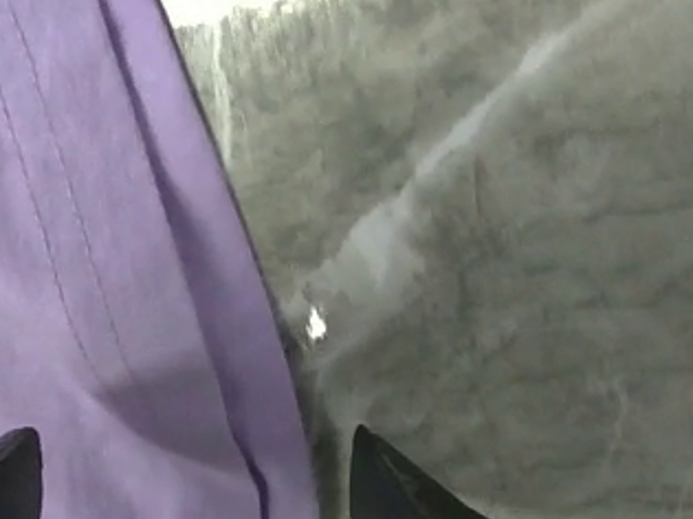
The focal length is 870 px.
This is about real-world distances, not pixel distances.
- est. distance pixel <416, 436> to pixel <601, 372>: 3 cm
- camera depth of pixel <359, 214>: 14 cm
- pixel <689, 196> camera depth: 13 cm
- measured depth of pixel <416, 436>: 15 cm
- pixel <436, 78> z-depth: 13 cm
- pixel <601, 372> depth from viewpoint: 14 cm
